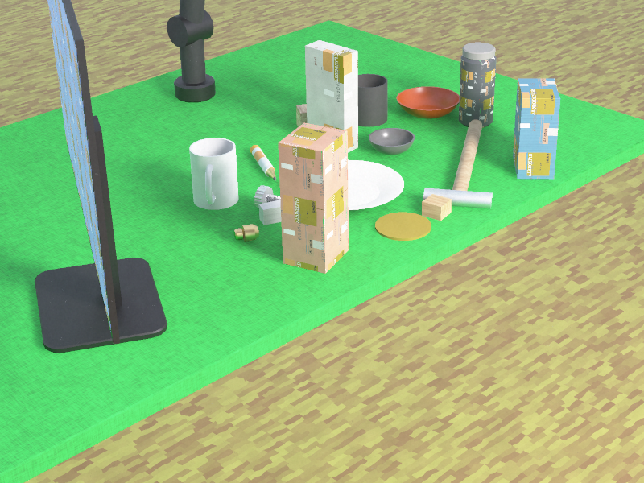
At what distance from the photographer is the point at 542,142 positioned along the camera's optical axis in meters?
2.038

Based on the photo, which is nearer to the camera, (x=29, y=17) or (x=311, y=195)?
(x=311, y=195)

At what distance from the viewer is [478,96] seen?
7.313 feet

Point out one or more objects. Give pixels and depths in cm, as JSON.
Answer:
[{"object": "jar", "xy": [477, 84], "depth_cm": 221.8}, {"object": "marker", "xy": [263, 162], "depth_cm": 211.4}]

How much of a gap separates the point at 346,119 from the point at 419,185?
193 millimetres

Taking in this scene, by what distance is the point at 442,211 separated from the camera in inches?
76.39

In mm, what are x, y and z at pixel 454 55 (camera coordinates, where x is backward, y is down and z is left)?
(-5245, -806, -575)

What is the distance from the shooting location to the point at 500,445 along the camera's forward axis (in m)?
2.895

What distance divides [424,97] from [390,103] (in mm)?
68

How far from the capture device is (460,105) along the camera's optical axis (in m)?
2.261

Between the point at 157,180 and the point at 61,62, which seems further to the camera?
the point at 157,180

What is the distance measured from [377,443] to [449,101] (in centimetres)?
95.2

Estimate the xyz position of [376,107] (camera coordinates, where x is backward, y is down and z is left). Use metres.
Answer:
(-2.266, -0.251, -0.102)

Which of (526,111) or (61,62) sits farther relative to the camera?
(526,111)

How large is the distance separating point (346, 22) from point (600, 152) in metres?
3.639

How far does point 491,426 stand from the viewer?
116.59 inches

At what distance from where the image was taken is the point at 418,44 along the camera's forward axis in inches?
211.82

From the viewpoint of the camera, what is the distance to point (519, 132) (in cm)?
203.8
